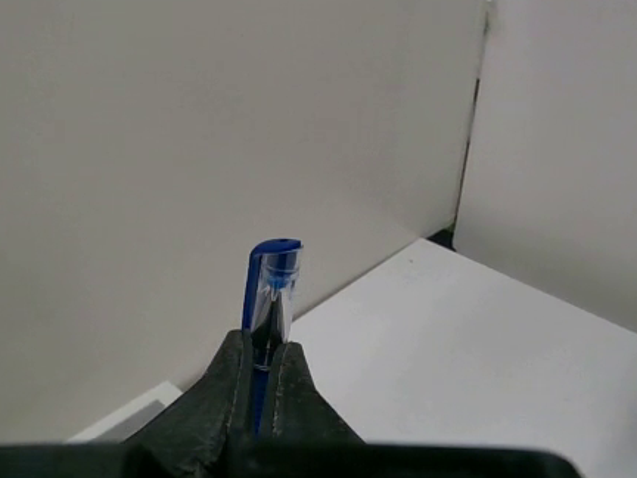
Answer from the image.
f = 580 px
**Question:** Which is nearer to us in this shot, the surface at (625, 475) or the surface at (158, 397)? Use a full sentence.
**Answer:** For the surface at (625, 475) versus the surface at (158, 397), closer to the camera is the surface at (158, 397).

**Question:** At what distance from the camera does the surface at (329, 397) appear? Roughly is fine. Tell me briefly.
**Answer:** The scene depth at the surface at (329, 397) is 536 mm.

**Question:** How far into the scene is the surface at (491, 194), counting from the camera? Roughly is fine. Use a full sentence.
**Answer:** Measured from the camera, the surface at (491, 194) is 755 mm away.

**Question:** From the surface at (158, 397), how far is the surface at (515, 140)? Roughly is fine. Use a full sentence.
**Answer:** In the real scene, the surface at (158, 397) and the surface at (515, 140) are separated by 525 mm, point to point.

**Question:** Is the surface at (515, 140) more remote from the camera than the surface at (361, 428)? Write 1 for yes and 0 for no.
**Answer:** 1

**Question:** depth from camera for the surface at (400, 441)
Roughly is fine. Use a full sentence.
**Answer:** The distance from the camera to the surface at (400, 441) is 495 mm.

**Question:** Distance between the surface at (361, 428) and the surface at (491, 194) please
Roughly is fine. Use a full sentence.
**Answer:** The distance from the surface at (361, 428) to the surface at (491, 194) is 381 mm.

**Question:** Using depth, how far is the surface at (400, 441) from the surface at (329, 397)? Roughly is fine. Use a full sentence.
**Answer:** Between the surface at (400, 441) and the surface at (329, 397), the distance is 78 mm.

